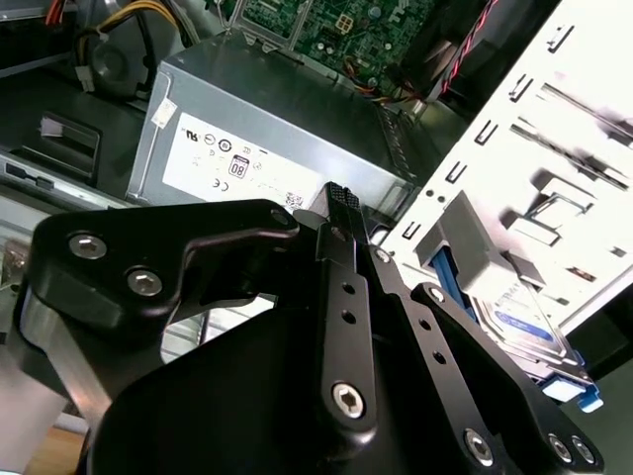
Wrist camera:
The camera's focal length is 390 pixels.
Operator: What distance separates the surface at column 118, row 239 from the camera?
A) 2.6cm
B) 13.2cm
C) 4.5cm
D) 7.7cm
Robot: D) 7.7cm
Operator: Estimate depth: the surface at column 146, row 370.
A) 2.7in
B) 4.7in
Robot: A) 2.7in
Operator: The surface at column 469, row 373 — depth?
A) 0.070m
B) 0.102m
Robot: B) 0.102m
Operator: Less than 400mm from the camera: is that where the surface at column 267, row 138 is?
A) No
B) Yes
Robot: B) Yes
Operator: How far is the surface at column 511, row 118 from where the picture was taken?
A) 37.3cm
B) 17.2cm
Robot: B) 17.2cm
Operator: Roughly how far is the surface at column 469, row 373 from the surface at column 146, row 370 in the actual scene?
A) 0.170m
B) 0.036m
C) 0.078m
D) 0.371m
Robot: C) 0.078m
